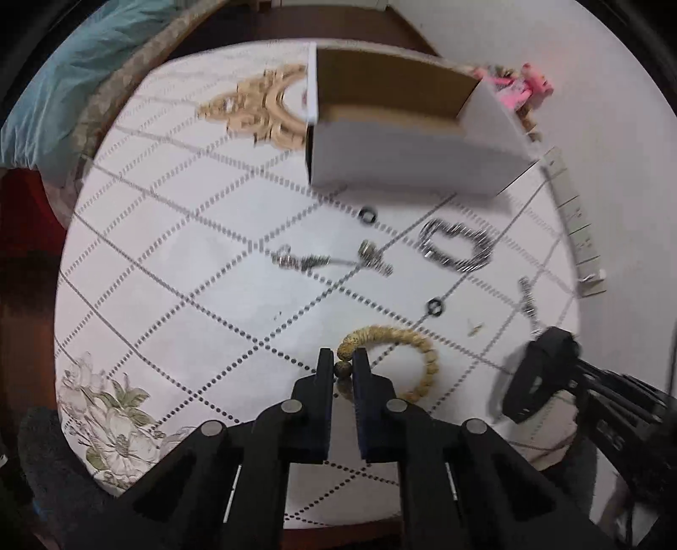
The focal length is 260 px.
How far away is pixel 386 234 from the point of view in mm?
192

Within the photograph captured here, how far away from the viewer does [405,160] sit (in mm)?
165

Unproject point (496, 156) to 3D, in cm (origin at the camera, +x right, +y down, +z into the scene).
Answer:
(11.8, -9.9, 15.2)

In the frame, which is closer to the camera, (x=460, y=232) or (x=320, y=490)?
(x=320, y=490)

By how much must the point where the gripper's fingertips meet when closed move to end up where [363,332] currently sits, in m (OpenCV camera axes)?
(0.015, -0.005, 0.038)

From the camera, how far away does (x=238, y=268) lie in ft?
0.566

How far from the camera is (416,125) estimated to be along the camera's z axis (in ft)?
0.731

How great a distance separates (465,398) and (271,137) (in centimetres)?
27.4

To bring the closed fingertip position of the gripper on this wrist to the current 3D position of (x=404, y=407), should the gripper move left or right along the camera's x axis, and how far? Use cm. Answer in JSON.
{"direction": "right", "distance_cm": 2.0}

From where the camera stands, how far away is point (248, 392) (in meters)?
0.155

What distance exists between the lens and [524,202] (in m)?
0.226

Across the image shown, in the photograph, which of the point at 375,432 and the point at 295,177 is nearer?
the point at 375,432

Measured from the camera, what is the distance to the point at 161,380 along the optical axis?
14.6cm

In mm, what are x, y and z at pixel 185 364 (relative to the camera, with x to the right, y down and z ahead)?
(-109, 53, 152)

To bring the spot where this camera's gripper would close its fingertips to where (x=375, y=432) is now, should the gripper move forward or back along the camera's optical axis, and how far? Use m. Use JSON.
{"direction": "back", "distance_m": 0.063}

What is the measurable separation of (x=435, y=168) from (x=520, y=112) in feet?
2.578

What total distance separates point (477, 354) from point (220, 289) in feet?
0.656

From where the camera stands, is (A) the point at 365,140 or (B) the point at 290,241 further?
(B) the point at 290,241

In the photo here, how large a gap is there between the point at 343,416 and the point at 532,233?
0.841ft

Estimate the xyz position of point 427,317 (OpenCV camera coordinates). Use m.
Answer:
(0.063, 0.022, 0.182)

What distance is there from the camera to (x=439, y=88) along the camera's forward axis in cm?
19.6

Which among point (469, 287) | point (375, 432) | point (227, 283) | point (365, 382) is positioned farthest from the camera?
point (469, 287)

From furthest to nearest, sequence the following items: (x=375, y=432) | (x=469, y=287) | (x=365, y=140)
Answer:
(x=469, y=287), (x=365, y=140), (x=375, y=432)

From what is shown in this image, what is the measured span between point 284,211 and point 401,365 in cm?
14.1

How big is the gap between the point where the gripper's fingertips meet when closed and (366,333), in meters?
0.042

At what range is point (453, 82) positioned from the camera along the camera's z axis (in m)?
0.185

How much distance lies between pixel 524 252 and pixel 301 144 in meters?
0.236
